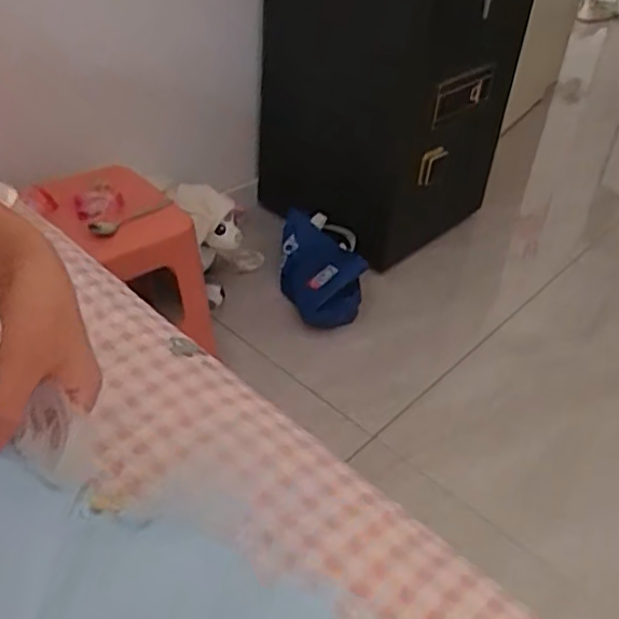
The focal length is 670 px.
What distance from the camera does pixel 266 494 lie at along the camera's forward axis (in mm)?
555

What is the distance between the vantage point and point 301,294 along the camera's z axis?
1481 mm

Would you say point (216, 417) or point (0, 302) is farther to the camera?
point (216, 417)

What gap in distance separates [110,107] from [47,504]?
138.7 cm

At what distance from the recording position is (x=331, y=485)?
0.581 meters

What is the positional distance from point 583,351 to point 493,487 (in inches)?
20.65

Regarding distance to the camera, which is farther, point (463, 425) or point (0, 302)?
point (463, 425)

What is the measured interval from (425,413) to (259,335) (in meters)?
0.376

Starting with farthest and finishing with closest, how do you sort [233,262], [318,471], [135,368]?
[233,262] > [135,368] > [318,471]

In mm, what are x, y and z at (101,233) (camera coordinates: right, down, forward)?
(-325, -120, 1051)

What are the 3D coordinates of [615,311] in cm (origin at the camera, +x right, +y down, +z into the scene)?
(76.4, 0.4, 166.3)

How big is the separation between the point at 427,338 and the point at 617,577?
0.614 metres

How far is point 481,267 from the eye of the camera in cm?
171.9

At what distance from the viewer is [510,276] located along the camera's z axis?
168.1 centimetres

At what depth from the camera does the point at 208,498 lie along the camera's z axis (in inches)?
21.58

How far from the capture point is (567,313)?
62.72 inches

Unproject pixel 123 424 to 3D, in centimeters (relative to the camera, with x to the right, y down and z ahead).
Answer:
(-16.3, 10.0, 59.8)

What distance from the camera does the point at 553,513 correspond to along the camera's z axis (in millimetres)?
1071

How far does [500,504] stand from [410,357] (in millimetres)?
410

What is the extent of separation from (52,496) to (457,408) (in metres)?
0.990

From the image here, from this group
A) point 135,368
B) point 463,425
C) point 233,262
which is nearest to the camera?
point 135,368

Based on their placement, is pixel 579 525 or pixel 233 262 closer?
pixel 579 525

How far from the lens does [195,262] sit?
1.119 metres
